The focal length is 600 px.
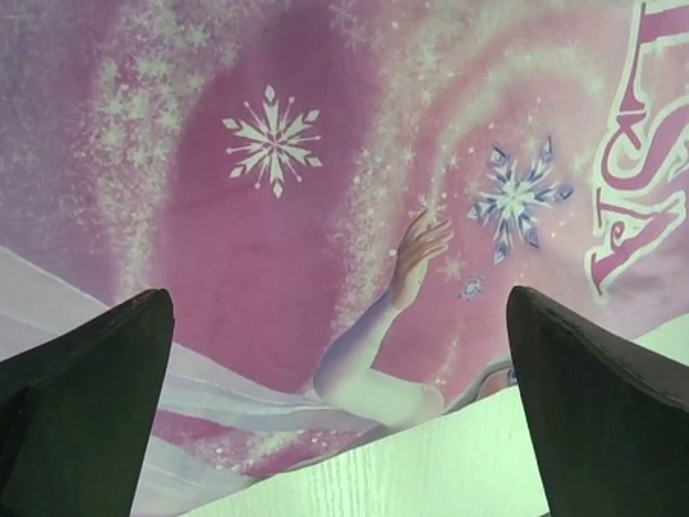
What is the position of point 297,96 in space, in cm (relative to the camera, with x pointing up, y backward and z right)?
(6.4, -23.1, -1.9)

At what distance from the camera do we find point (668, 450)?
0.078 metres

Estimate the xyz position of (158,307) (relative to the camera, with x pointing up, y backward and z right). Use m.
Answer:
(-0.012, -0.141, -0.044)

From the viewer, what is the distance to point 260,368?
0.274 metres

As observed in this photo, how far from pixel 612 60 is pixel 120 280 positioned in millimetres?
249

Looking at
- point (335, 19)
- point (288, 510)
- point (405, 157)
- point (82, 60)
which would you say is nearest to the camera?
point (82, 60)

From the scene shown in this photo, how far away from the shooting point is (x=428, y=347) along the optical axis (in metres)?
0.308

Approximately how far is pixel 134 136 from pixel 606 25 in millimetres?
220

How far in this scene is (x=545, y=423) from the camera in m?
0.124

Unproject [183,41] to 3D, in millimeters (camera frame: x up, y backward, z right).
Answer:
(79, -210, -59)

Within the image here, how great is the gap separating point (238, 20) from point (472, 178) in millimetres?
128

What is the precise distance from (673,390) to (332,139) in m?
0.179

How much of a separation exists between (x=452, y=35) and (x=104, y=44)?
13.8cm

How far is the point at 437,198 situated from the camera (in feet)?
0.891

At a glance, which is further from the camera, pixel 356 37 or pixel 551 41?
pixel 551 41

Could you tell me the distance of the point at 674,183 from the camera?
341 millimetres

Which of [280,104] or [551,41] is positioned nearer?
[280,104]

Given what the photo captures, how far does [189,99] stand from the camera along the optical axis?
21.8 centimetres

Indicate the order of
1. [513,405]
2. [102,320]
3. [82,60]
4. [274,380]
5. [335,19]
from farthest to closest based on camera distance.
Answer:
[513,405] > [274,380] > [335,19] > [82,60] > [102,320]

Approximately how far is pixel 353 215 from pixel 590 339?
16.2 centimetres

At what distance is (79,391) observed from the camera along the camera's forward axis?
0.099 metres

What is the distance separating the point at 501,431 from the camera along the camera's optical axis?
37.2 centimetres

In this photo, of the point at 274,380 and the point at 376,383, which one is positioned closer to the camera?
the point at 274,380
